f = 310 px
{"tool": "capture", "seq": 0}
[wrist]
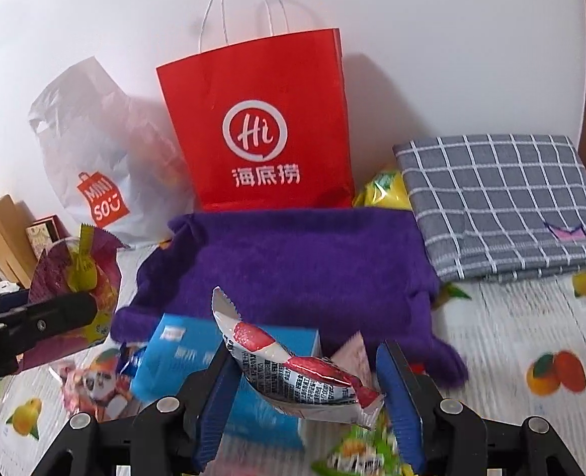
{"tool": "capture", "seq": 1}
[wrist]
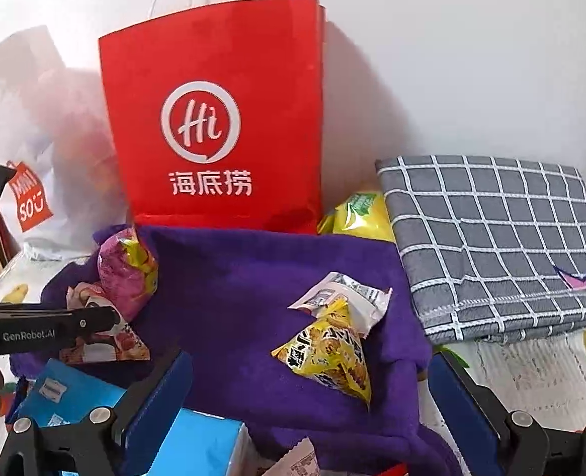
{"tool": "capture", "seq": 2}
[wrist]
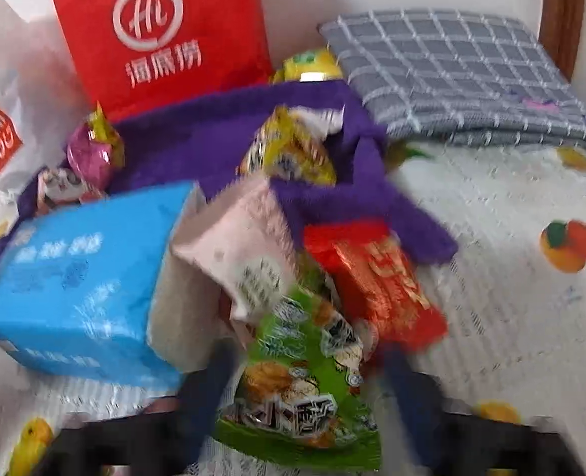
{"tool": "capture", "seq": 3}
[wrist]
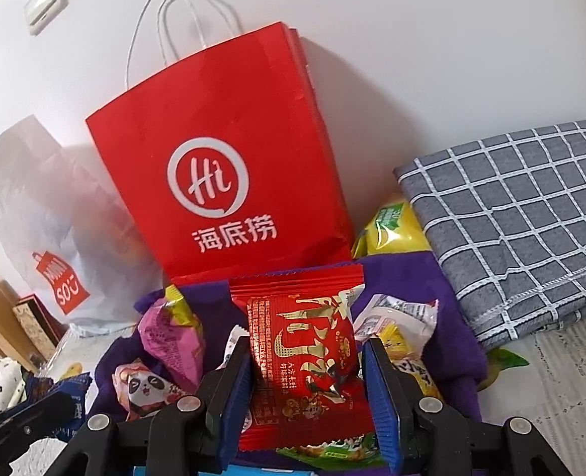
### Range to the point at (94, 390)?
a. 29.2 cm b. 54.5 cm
a.

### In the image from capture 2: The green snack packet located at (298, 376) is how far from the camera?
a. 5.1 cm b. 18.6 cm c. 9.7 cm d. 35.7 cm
c.

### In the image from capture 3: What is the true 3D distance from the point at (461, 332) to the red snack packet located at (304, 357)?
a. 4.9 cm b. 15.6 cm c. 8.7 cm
b.

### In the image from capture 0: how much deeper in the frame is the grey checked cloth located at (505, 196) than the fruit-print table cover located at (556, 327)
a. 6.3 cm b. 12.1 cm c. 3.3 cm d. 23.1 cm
b.

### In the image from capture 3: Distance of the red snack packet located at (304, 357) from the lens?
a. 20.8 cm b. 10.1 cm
b.

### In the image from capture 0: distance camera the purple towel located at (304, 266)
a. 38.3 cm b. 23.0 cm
a.

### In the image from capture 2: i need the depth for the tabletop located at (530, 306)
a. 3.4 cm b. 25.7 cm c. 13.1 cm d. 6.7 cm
c.

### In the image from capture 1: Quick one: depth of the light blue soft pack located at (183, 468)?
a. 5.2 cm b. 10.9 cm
b.

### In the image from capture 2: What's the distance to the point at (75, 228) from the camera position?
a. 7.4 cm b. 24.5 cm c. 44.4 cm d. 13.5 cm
d.

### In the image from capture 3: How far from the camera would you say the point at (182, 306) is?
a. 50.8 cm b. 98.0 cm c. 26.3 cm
c.

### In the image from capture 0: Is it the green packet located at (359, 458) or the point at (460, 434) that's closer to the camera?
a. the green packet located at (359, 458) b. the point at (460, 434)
b.

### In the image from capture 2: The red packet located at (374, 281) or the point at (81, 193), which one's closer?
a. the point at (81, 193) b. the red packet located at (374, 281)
b.

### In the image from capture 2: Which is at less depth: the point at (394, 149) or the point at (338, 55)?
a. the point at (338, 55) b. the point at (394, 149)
b.

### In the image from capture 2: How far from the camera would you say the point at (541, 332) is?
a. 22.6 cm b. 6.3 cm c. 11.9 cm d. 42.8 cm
c.

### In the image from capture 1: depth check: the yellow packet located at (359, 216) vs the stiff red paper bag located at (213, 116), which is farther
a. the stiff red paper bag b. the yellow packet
b.

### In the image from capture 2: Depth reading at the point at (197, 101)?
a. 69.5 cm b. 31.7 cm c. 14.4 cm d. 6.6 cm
b.

